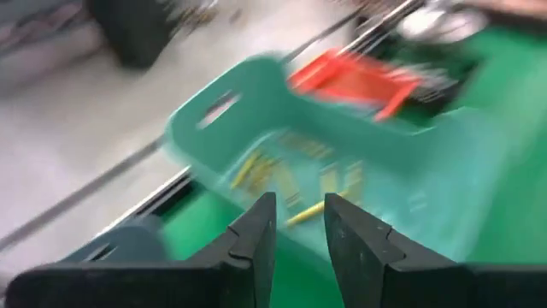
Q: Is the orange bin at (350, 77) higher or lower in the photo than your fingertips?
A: The orange bin at (350, 77) is higher in the photo.
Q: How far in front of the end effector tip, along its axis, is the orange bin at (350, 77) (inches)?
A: Approximately 14.4 inches.
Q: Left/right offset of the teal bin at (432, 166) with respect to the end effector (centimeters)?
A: Something like 15.6 centimeters right.
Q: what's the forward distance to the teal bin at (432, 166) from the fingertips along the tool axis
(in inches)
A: 7.0 inches or so.
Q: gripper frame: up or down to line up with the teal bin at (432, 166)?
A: Move the gripper down.
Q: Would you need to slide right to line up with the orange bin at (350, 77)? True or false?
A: True
